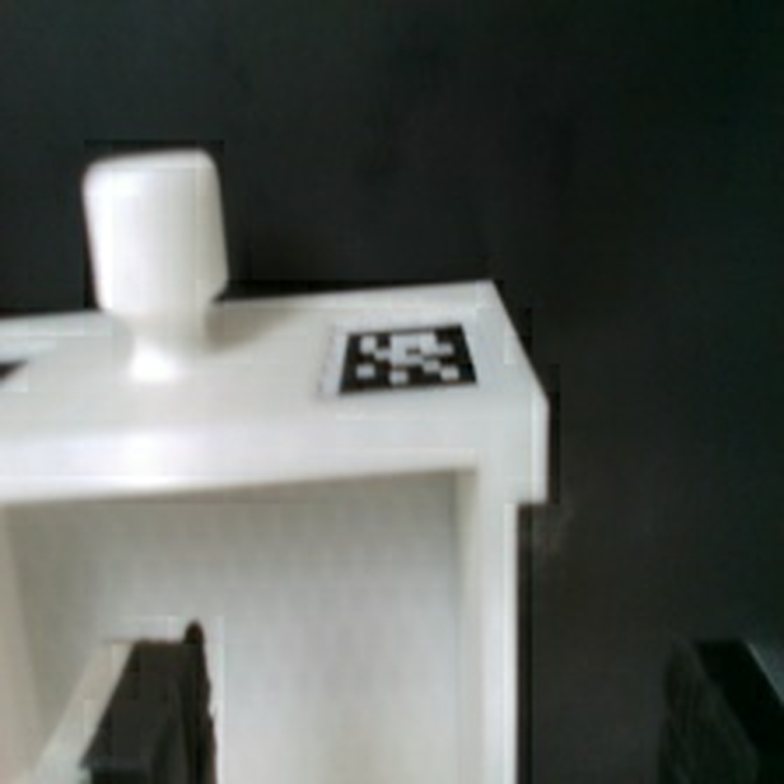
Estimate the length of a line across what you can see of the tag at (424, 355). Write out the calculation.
Physical size ≈ 1.9 cm
Endpoints: (346, 361), (468, 353)
Size in the image = sqrt((468 - 346)^2 + (361 - 353)^2) = 122 px
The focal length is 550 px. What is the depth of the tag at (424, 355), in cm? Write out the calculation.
Depth = focal length * physical size / size in the image = 550 * 1.9 / 122 = 8.6 cm
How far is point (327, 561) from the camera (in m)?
0.122
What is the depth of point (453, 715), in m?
0.129
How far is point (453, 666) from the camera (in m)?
0.127
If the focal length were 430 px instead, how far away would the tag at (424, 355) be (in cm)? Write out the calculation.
Depth = focal length * physical size / size in the image = 430 * 1.9 / 122 = 6.7 cm
